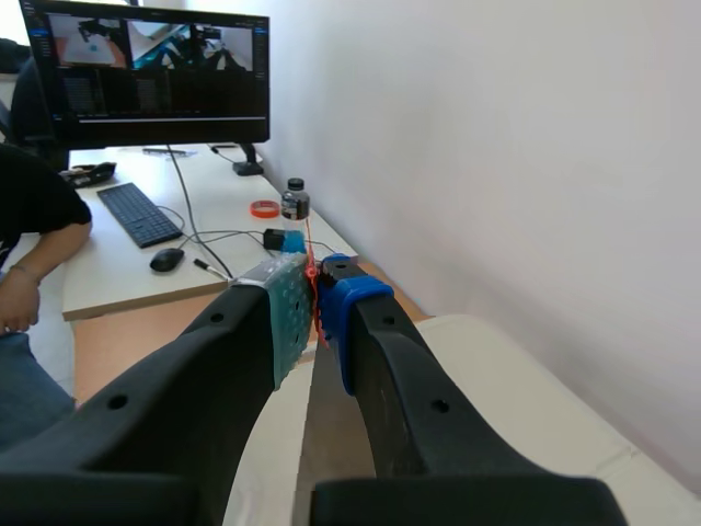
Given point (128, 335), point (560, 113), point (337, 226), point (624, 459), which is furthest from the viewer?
point (337, 226)

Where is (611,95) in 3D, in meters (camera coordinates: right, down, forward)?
(0.330, -0.214, 0.549)

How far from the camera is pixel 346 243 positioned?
48.13 inches

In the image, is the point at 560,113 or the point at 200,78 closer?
the point at 560,113

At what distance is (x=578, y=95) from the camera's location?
58.6cm

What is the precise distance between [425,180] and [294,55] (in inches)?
28.47

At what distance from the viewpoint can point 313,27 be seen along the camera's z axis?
1.195m

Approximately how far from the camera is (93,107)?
116.3 cm

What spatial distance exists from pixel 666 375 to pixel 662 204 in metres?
0.225

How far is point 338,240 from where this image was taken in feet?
4.058

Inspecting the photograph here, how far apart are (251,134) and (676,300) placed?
1215mm

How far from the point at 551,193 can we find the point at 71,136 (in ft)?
4.022

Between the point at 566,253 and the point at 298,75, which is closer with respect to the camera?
the point at 566,253

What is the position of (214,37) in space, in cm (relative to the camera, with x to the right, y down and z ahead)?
(-40.8, -63.6, 121.1)

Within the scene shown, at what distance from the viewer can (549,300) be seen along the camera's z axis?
69.6 centimetres

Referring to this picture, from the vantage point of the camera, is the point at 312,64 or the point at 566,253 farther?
the point at 312,64

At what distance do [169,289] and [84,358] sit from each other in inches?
9.04

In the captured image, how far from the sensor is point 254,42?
125.9 cm

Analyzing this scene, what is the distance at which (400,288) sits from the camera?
1073mm

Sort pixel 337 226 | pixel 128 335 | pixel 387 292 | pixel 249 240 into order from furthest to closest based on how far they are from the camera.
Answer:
pixel 337 226
pixel 249 240
pixel 128 335
pixel 387 292

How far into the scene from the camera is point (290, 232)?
108.7 cm

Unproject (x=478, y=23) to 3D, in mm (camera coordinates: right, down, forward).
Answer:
(202, -396, 709)

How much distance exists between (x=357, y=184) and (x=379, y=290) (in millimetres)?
1076
